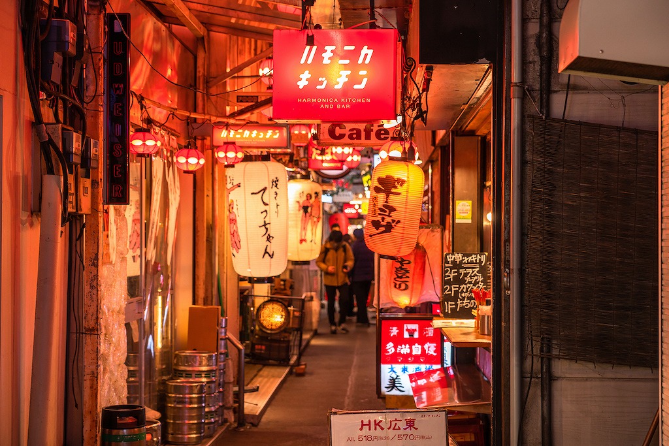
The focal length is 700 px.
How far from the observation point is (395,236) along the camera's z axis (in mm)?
7238

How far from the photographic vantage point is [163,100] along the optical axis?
30.4 ft

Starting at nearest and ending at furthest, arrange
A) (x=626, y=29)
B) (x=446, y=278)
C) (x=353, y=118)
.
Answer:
1. (x=626, y=29)
2. (x=353, y=118)
3. (x=446, y=278)

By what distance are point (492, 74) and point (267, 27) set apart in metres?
5.83

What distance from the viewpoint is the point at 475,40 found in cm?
505

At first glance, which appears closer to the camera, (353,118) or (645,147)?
(645,147)

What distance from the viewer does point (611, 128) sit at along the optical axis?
4746 millimetres

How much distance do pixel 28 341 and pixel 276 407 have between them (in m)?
6.17

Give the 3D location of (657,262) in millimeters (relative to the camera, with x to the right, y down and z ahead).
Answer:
(2193, 270, 4719)

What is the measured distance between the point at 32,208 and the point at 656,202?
4.57 meters

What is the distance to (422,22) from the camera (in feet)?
16.8

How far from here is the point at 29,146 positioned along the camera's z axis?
538cm

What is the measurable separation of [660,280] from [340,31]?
11.2ft

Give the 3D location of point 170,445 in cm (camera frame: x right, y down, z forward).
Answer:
(-210, 285, 891)

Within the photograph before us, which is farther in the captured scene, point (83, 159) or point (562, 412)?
point (83, 159)

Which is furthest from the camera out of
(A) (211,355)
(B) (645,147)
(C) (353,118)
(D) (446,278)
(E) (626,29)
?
(A) (211,355)

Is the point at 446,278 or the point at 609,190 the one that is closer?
the point at 609,190

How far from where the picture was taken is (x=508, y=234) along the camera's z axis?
4.81m

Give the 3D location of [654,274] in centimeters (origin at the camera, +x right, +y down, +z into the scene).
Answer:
(217, 35, 470)

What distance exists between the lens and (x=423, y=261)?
9.09 m

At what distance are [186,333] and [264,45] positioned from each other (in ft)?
22.9

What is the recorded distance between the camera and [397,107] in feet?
20.1

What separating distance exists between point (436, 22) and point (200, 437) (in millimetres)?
6272
